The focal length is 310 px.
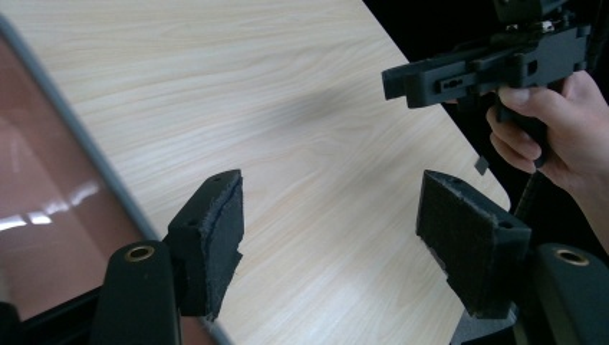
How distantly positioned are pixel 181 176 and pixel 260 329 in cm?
13.4

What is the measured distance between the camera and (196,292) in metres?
0.071

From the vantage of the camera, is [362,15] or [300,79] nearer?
[300,79]

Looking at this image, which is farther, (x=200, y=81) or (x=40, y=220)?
(x=200, y=81)

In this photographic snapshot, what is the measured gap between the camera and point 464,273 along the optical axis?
77mm

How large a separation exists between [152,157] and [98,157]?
0.119 ft

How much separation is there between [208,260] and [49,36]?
0.915 ft

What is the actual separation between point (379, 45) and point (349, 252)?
0.373 metres

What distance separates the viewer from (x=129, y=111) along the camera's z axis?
25.2 centimetres

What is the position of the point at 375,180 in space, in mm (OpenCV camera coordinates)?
(84, 9, 371)

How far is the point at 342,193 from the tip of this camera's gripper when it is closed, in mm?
224

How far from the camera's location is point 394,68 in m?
0.250

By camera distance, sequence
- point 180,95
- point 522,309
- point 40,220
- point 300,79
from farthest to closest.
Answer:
point 300,79 → point 180,95 → point 40,220 → point 522,309

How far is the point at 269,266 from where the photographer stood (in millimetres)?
258

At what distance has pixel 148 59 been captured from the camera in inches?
11.09

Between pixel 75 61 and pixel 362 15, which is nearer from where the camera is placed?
pixel 75 61

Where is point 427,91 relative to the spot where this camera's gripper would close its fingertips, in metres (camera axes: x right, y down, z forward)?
(0.072, -0.062, 0.095)

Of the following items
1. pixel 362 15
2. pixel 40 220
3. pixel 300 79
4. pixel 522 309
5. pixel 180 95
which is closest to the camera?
pixel 522 309

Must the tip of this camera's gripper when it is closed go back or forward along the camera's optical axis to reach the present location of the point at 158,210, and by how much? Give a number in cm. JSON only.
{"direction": "forward", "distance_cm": 11.7}

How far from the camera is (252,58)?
1.153ft

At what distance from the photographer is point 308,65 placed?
0.400 m

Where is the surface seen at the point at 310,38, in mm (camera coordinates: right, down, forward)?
(9, -186, 429)

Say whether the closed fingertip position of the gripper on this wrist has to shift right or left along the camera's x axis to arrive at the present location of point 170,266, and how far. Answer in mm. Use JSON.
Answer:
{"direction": "left", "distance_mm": 36}

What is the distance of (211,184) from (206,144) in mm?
196

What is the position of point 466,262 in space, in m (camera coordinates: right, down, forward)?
(0.040, 0.022, 0.077)

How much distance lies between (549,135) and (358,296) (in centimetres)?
20.7

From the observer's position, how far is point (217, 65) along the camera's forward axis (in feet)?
1.054
